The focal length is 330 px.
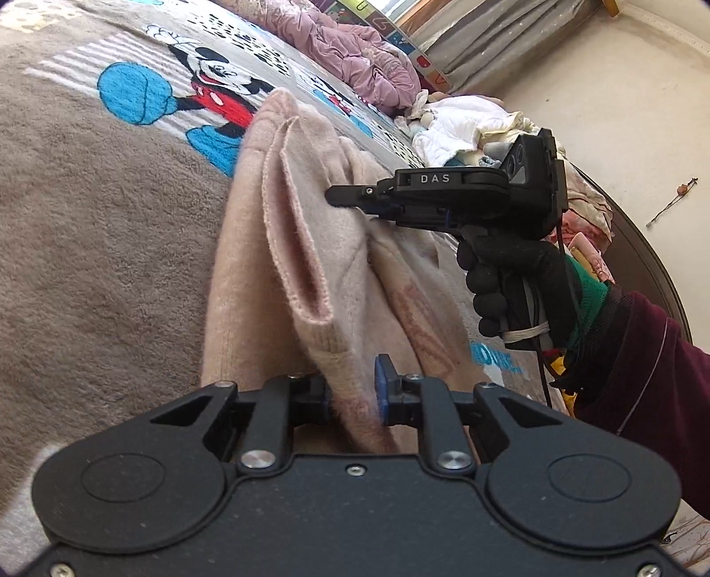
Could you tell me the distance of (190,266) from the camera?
14.4cm

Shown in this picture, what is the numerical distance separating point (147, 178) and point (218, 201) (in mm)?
48

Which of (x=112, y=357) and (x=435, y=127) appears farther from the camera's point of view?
(x=435, y=127)

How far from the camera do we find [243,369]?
0.395ft

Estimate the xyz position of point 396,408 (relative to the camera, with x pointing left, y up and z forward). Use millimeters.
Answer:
(-12, -38, 97)

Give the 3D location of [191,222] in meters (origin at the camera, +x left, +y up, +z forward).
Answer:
(0.089, 0.034, 0.159)

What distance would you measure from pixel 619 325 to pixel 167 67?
489mm

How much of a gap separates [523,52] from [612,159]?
2.925 feet

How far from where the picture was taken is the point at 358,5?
119.2cm

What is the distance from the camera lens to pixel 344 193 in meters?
0.249

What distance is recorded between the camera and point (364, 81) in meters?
1.214

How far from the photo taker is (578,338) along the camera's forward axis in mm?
219

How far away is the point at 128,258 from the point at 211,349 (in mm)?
56

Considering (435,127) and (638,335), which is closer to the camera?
(638,335)

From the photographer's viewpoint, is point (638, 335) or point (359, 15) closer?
point (638, 335)

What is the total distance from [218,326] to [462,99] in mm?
1511

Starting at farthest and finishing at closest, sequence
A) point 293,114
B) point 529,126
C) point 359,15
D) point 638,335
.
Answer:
1. point 359,15
2. point 529,126
3. point 293,114
4. point 638,335

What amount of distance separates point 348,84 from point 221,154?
125.9cm

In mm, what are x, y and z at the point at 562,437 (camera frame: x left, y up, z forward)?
(-47, -34, 59)

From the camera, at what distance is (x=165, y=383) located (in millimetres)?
103

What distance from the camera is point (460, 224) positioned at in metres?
0.251

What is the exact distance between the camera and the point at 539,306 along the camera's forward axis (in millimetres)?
228

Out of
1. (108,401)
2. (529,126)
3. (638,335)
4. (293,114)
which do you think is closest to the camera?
(108,401)
